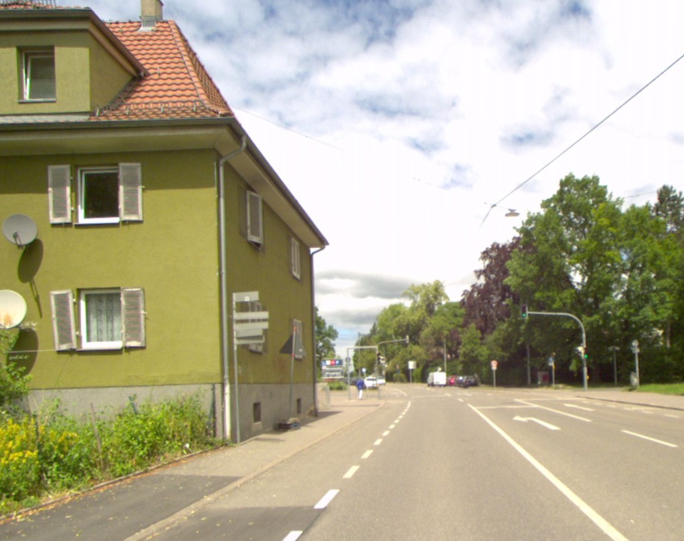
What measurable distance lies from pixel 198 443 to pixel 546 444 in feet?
24.2

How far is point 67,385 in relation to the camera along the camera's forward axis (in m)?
12.7

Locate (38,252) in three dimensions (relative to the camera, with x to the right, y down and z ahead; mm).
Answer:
(-6372, -226, 13380)

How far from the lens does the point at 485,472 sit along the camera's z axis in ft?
27.1

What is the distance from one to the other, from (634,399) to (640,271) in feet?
74.6

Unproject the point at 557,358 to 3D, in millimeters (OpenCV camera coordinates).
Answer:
(20052, 7932, 47474)

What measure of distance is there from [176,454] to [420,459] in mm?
4585

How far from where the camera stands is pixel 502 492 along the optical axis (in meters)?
6.79

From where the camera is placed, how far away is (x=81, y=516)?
22.4ft

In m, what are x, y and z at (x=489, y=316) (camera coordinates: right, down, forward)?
(20.05, 5.97, 70.92)

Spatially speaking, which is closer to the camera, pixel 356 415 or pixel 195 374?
pixel 195 374

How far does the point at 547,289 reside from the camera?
151ft

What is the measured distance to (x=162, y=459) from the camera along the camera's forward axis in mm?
9915

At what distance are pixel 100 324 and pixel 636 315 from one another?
39.2 metres

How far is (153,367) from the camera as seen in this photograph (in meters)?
12.5

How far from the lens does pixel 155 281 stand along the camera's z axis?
12777 millimetres

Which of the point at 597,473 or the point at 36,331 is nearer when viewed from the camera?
the point at 597,473

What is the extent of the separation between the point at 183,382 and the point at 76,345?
8.08ft

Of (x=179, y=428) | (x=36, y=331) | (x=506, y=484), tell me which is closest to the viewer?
(x=506, y=484)

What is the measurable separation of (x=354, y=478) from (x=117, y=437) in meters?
4.06

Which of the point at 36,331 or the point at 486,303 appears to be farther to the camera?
the point at 486,303

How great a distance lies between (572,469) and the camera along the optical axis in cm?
806

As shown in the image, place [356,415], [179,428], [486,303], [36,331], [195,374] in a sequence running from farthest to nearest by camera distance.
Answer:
[486,303] > [356,415] > [36,331] > [195,374] > [179,428]
